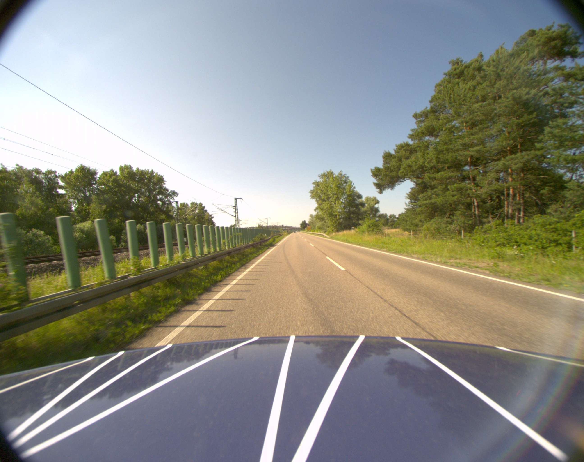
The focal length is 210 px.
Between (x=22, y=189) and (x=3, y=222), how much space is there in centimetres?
1165

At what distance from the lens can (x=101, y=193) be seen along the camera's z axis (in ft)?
177

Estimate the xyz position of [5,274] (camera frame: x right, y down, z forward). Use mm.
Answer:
(-3719, 533, 2648)

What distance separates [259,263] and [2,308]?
342 inches

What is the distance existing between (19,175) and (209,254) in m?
72.8

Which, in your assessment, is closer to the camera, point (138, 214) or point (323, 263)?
point (323, 263)

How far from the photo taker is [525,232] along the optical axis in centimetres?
933

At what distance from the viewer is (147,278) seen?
524 centimetres

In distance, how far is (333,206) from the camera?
2523 inches

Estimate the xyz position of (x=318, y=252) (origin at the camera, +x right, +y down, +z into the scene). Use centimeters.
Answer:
(183, 138, 1512)

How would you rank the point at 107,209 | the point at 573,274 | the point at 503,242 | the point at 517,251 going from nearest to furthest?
the point at 573,274
the point at 517,251
the point at 503,242
the point at 107,209

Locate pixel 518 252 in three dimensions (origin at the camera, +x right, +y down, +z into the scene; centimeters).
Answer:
(977, 84, 891)

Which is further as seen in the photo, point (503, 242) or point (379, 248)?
point (379, 248)

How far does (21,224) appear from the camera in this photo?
141 feet

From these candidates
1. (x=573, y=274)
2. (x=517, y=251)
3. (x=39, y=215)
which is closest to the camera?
(x=573, y=274)

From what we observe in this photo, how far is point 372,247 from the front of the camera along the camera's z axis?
56.4 ft

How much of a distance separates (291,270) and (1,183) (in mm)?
66478

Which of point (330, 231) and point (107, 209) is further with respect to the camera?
point (107, 209)

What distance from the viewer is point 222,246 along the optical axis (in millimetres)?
10679

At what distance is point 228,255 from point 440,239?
1594 cm

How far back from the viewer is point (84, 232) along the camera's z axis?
37.3 m

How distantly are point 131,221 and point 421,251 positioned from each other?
69.0 m

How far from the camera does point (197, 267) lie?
23.4ft
